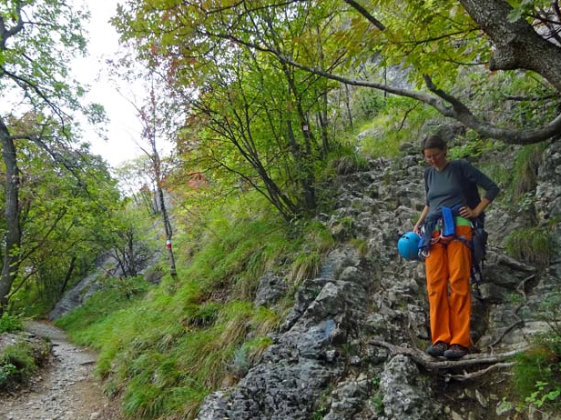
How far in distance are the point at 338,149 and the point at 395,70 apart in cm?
563

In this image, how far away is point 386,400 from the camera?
111 inches

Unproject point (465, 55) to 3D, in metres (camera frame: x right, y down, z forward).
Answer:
(2.12, -1.77, 3.87)

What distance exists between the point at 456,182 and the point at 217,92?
4.02m

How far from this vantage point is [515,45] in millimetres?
2868

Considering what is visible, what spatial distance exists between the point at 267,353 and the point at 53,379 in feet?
18.3

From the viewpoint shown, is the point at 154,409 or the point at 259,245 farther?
the point at 259,245

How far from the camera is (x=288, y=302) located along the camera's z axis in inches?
181

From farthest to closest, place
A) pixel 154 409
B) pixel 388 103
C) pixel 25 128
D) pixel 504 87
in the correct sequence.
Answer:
1. pixel 25 128
2. pixel 388 103
3. pixel 504 87
4. pixel 154 409

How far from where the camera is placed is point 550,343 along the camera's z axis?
2493mm

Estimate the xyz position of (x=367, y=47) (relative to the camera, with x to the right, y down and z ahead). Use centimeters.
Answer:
(98, -183, 380)

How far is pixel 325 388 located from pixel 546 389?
175cm

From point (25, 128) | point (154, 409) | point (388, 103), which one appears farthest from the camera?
point (25, 128)

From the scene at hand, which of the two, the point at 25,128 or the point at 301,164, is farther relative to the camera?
the point at 25,128

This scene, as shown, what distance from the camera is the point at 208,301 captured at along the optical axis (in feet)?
19.7

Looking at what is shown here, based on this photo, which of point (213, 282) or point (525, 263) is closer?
point (525, 263)

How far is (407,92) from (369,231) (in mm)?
2007

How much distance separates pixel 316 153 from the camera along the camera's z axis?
670cm

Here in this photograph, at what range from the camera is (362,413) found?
289 cm

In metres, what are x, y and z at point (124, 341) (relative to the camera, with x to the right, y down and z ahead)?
(-3.24, 2.73, 6.78)

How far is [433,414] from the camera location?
2.71 m

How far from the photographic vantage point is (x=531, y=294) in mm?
3372

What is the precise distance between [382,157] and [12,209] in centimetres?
1040
